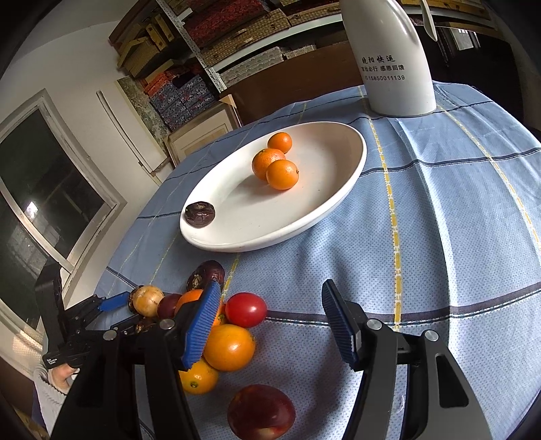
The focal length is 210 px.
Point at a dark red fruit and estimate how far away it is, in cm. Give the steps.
Pixel: (245, 307)
Edges: (225, 305), (266, 314)
Span in the image = sqrt((266 - 225)**2 + (314 - 305)**2) = 42 px
Actual span ~ 3.2 cm
Distance = focal length * actual span / span in the image = 210 * 3.2 / 42 = 16.0 cm
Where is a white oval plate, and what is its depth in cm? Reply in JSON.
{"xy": [256, 216], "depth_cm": 24.6}
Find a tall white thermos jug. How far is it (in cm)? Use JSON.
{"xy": [404, 75], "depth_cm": 20.7}
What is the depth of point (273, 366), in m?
0.128
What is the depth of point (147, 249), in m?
0.350
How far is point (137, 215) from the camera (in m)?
1.205
